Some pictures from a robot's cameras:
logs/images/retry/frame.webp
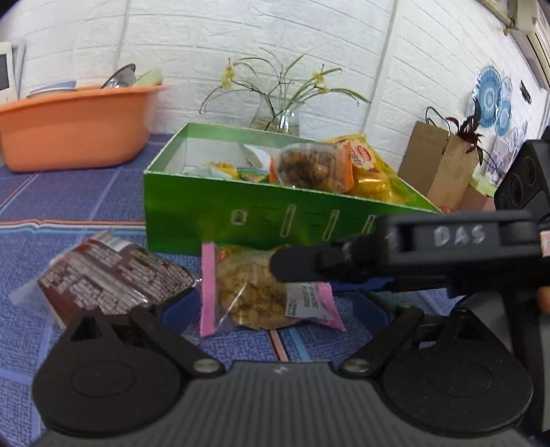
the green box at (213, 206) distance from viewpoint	18 centimetres
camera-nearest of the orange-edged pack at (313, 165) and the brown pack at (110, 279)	the brown pack
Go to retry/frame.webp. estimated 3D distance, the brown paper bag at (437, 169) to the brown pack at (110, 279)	82 centimetres
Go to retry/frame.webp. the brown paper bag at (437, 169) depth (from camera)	67 centimetres
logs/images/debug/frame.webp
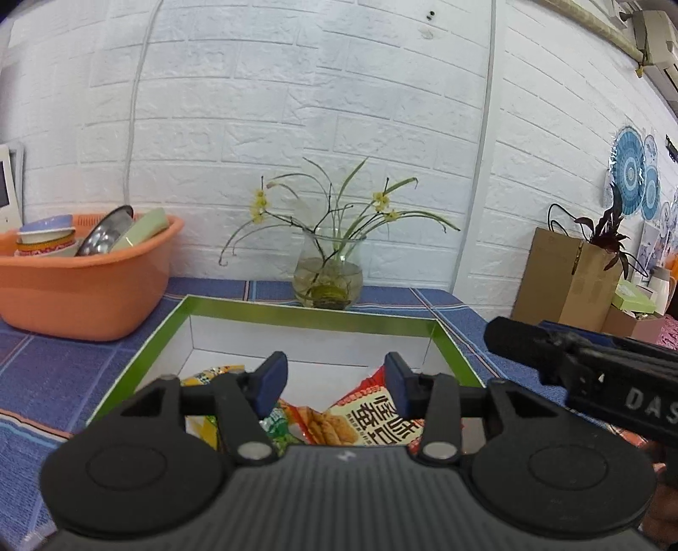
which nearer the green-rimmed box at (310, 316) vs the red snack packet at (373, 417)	the red snack packet
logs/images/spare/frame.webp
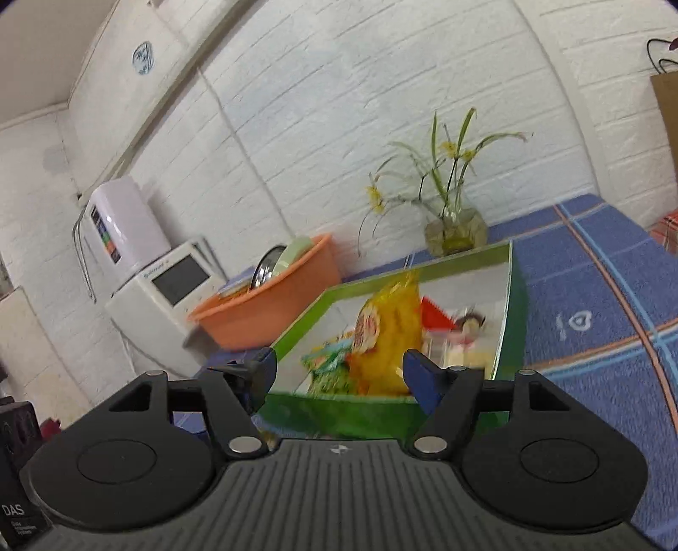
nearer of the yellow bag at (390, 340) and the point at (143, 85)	the yellow bag at (390, 340)
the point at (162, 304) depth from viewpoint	72 centimetres
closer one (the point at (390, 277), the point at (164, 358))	the point at (390, 277)
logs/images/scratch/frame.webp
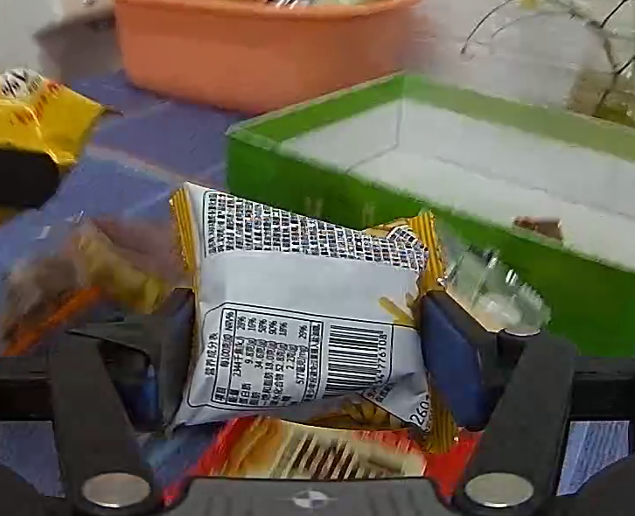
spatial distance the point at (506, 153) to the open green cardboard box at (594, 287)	24 centimetres
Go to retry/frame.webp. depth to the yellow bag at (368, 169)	22 centimetres
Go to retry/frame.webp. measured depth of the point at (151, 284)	13 centimetres
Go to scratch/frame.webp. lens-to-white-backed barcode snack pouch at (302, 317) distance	13 centimetres
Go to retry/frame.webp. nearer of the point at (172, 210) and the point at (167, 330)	the point at (167, 330)
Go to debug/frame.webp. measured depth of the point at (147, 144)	43 centimetres
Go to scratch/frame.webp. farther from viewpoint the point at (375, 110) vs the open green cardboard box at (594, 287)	the point at (375, 110)
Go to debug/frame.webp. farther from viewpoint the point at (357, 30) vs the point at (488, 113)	the point at (488, 113)
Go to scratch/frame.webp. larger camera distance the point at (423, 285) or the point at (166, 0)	the point at (166, 0)
